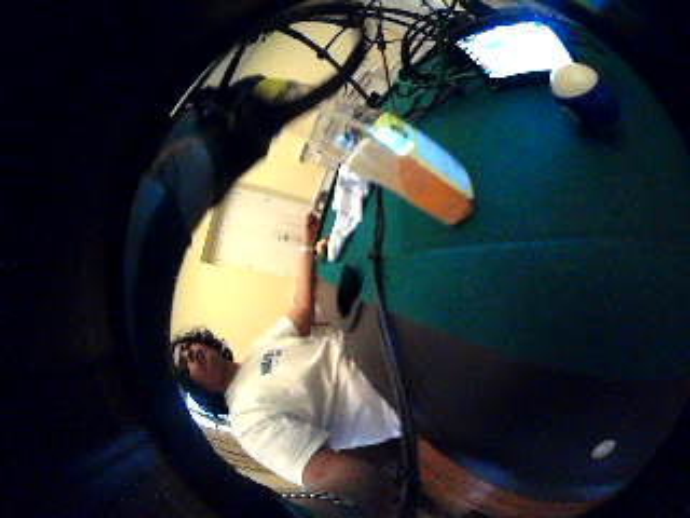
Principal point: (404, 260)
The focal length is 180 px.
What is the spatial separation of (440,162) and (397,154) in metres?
0.04

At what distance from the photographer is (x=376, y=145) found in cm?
10.2

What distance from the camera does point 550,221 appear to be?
0.09 m

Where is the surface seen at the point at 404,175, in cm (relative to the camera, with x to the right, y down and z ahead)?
(0.0, -6.2, 12.0)

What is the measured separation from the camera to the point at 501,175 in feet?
0.43

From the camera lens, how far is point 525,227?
0.11 m

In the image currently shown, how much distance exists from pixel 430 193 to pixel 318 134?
98 millimetres

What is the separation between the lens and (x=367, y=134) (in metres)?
0.10

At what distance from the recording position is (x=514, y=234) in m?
0.12

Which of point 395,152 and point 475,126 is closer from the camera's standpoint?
point 395,152

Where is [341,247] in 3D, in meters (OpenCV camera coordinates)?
(-0.170, -0.038, 0.458)

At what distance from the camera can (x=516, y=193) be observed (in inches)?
4.66

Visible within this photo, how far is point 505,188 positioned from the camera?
0.418 ft

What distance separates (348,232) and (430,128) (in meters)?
0.30

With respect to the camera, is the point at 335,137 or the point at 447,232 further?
the point at 447,232

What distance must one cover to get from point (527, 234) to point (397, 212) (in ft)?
0.65

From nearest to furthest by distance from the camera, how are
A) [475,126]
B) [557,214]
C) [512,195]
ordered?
[557,214] → [512,195] → [475,126]

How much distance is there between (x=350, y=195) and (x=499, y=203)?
1.172ft

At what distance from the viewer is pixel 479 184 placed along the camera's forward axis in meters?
0.15

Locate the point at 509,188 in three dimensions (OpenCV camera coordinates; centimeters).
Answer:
(8.9, -6.1, 12.4)

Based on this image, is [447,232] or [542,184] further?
[447,232]

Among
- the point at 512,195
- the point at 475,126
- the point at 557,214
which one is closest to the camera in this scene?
the point at 557,214
